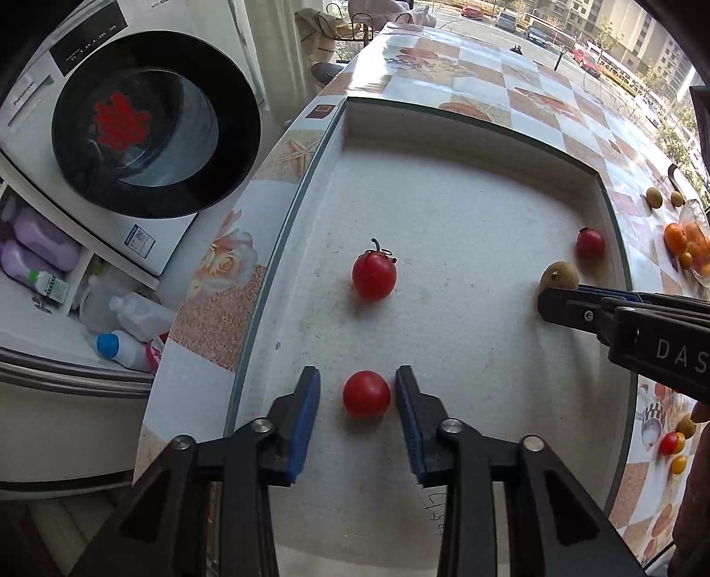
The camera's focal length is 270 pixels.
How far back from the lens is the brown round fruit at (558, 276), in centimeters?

I'd estimate 12.0 cm.

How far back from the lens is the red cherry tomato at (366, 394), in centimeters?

I'd estimate 10.9 cm.

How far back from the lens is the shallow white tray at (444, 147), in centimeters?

I'd estimate 17.4 cm.

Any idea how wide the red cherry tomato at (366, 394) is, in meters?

Roughly 0.020 m.

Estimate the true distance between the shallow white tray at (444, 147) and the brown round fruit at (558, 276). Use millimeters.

Approximately 125 mm.

